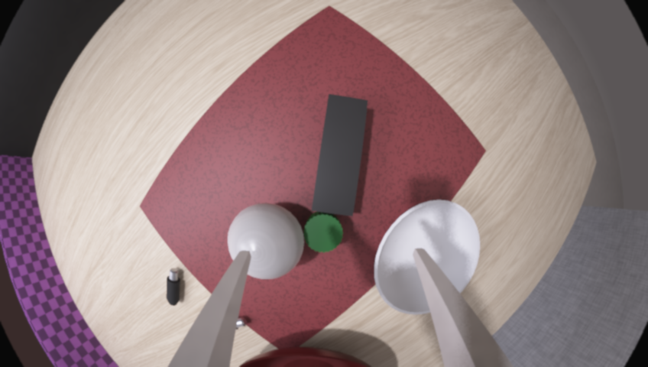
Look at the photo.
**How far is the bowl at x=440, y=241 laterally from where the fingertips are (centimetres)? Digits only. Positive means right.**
12.6

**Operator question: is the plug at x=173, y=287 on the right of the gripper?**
no

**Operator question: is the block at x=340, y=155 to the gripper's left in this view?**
no

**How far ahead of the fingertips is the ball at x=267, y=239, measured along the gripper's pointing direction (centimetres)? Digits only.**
4.8

